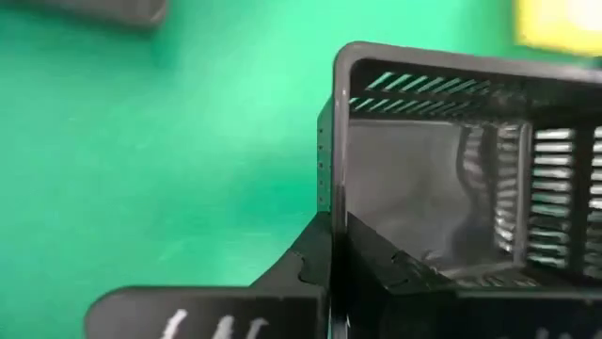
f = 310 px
Seen from the camera, pixel (517, 101) lies at a depth of 0.147 metres.
Looking through the camera, the basket at (451, 160) is about 0.193 metres away.
The depth at pixel (528, 14) is 0.330 metres.
For pixel (334, 308) versus pixel (287, 132), the deeper object is pixel (287, 132).
In this image, the depth of pixel (466, 253) is roughly 0.197 metres.
The basket at (451, 160) and pixel (466, 253) are 0.062 metres apart.
Taking depth into account, pixel (528, 14) and pixel (309, 121) are 0.283 metres apart.
The straight-line distance between pixel (197, 177) and pixel (287, 132) is 0.081 metres.
